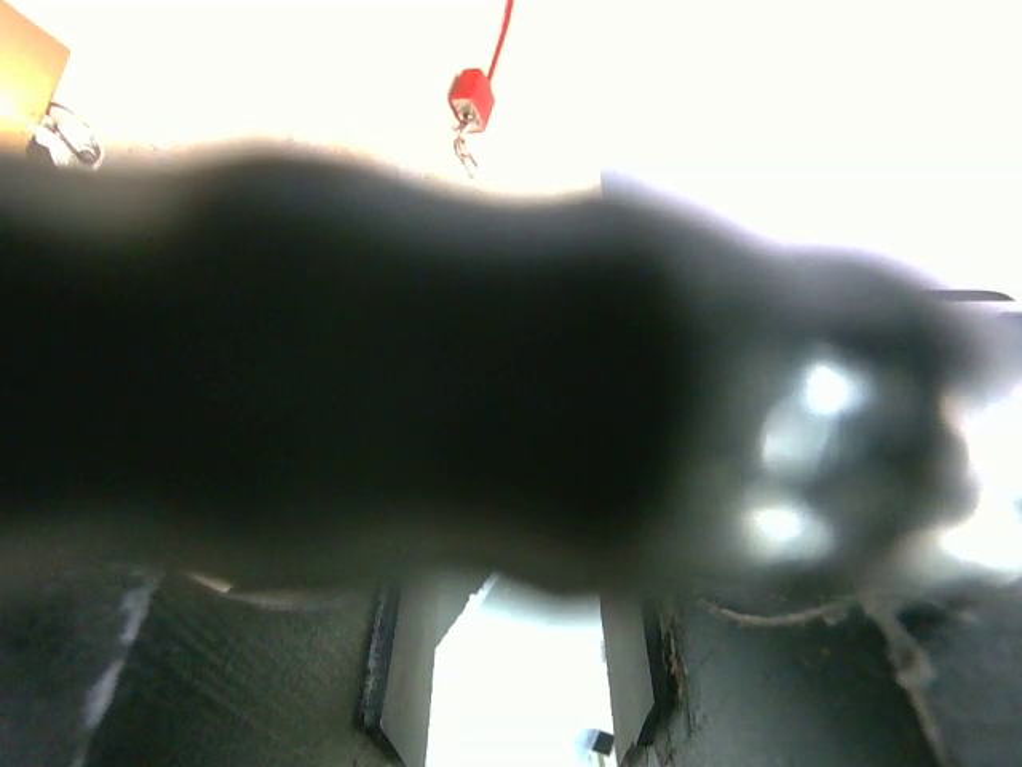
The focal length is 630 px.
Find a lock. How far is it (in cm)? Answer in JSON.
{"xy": [470, 96], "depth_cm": 43.7}
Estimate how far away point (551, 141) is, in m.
0.59
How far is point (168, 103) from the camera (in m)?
0.27
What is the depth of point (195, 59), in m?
0.28
